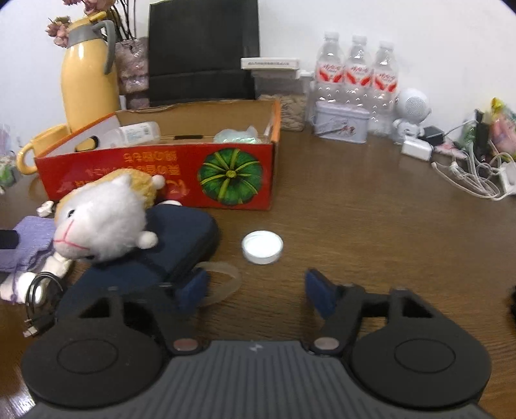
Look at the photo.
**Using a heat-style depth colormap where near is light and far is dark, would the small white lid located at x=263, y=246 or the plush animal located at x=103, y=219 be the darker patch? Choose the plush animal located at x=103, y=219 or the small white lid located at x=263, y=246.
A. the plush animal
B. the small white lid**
B.

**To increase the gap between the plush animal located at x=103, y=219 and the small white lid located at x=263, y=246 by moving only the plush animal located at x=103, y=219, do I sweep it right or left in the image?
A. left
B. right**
A.

